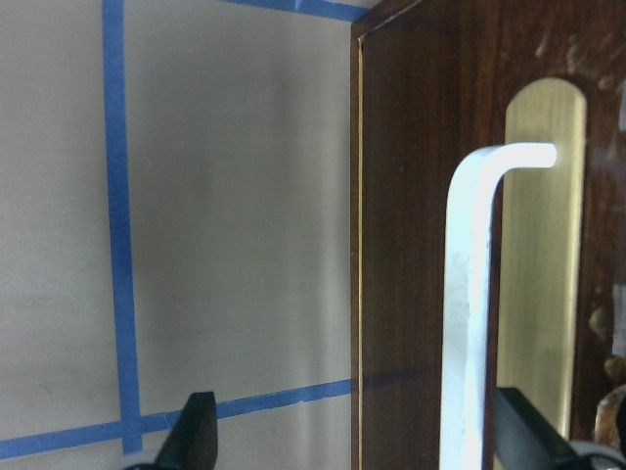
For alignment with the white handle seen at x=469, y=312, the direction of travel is right.
